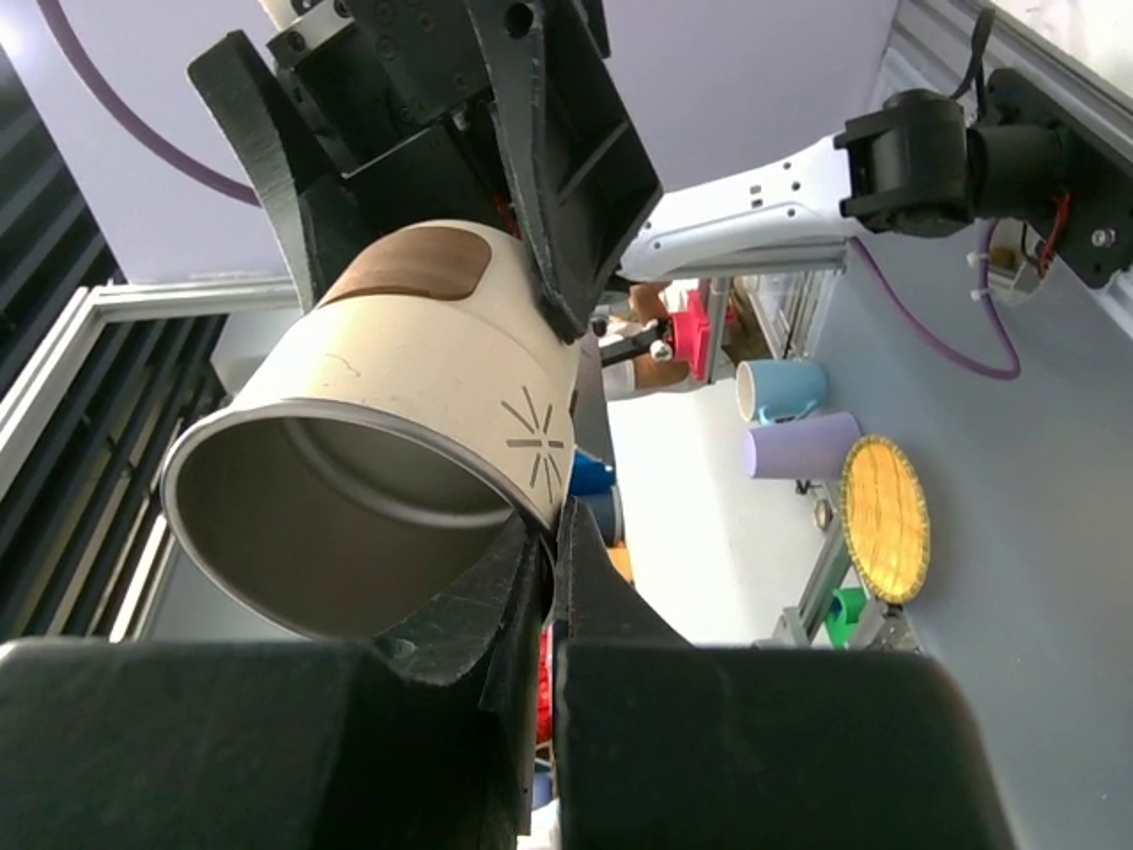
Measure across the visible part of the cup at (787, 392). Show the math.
Actual span ~ 11.9 cm
Edge pixels: (737, 392), (827, 392)
Span in pixels = 827 - 737 = 90 px
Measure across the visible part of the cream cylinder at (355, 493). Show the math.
Actual span ~ 9.2 cm
Edge pixels: (248, 604), (536, 310)
Span in pixels = sqrt((536 - 248)**2 + (604 - 310)**2) = 412 px
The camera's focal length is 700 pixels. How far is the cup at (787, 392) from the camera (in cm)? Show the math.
Distance = focal length * actual span / span in pixels = 700 * 11.9 / 90 = 92.6 cm
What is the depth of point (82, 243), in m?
2.58
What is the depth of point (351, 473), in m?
0.18
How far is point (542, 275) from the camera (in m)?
0.17
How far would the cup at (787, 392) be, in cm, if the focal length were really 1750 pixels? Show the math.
Distance = focal length * actual span / span in pixels = 1750 * 11.9 / 90 = 231.4 cm
